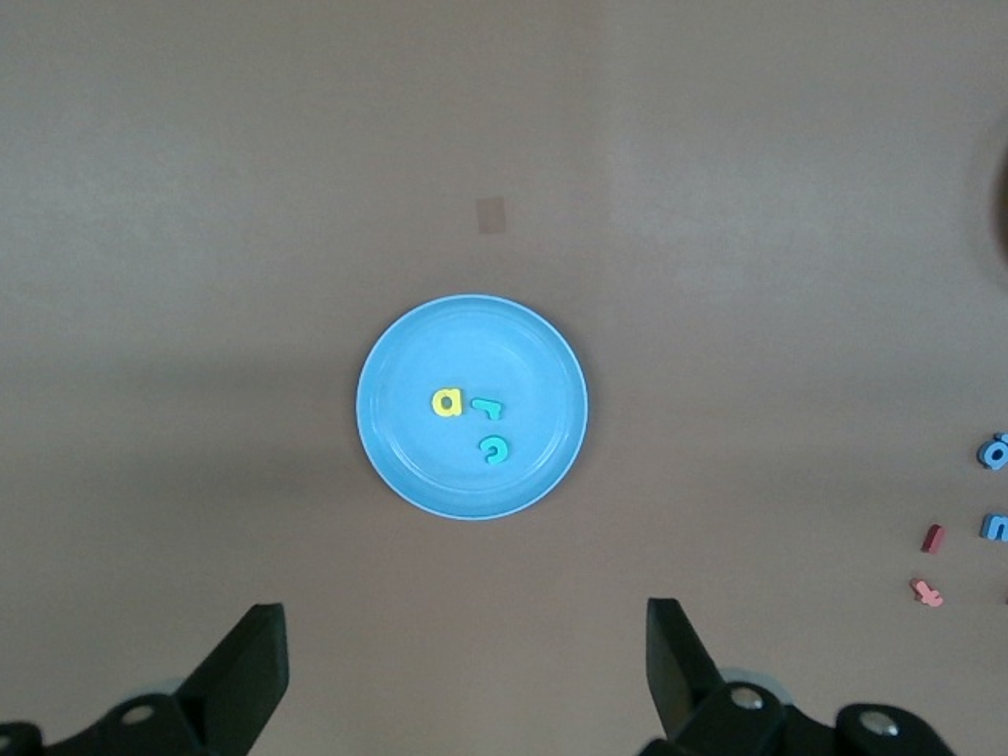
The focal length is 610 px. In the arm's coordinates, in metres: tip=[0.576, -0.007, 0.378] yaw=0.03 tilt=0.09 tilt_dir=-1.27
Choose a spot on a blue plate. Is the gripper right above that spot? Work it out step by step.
Blue plate: pixel (470, 392)
Spot straight below the gripper: (486, 380)
Offset right in the picture ≈ -0.014 m
Offset up in the picture ≈ -0.012 m
Picture right, in the arm's axes = (cos(yaw), sin(yaw)) = (cos(0.03), sin(0.03)) = (1.000, 0.030)
Picture up, in the arm's axes = (-sin(yaw), cos(yaw)) = (-0.030, 1.000)
Move = offset right × picture right + offset up × picture up = -0.014 × (1.000, 0.030) + (-0.012) × (-0.030, 1.000) = (-0.014, -0.012) m
Target = tip + move = (0.576, -0.007) + (-0.014, -0.012) = (0.562, -0.019) m
Length of the move = √((-0.014)² + (-0.012)²) = 0.018 m
Lined up (within 0.02 m)? 0.018 < 0.02, so yes
